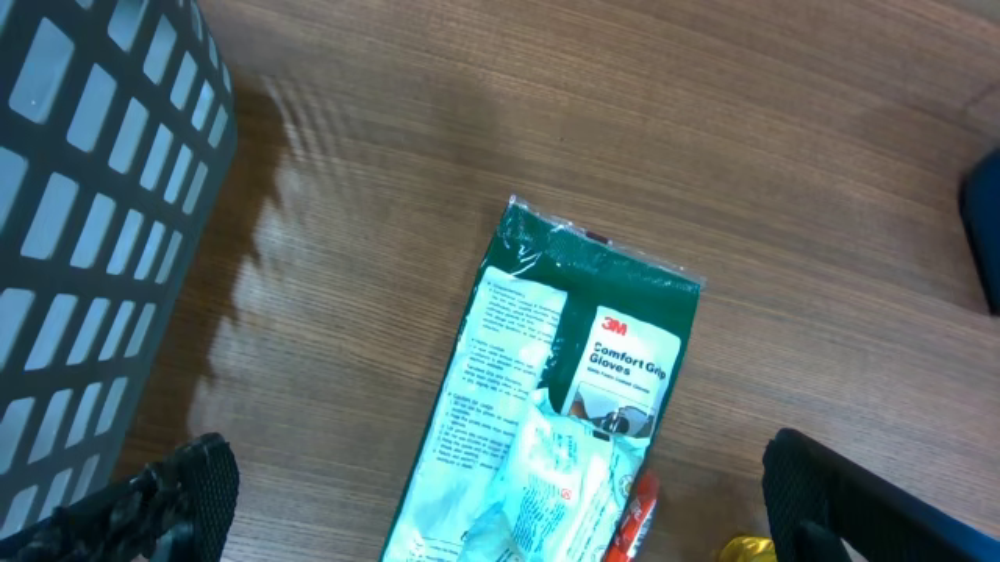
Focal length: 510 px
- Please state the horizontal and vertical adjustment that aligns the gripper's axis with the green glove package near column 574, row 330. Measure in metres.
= right by 0.043, down by 0.086
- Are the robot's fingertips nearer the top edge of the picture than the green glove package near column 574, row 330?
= No
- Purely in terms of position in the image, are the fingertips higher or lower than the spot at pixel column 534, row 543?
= Higher
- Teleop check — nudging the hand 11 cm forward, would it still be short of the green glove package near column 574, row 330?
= Yes
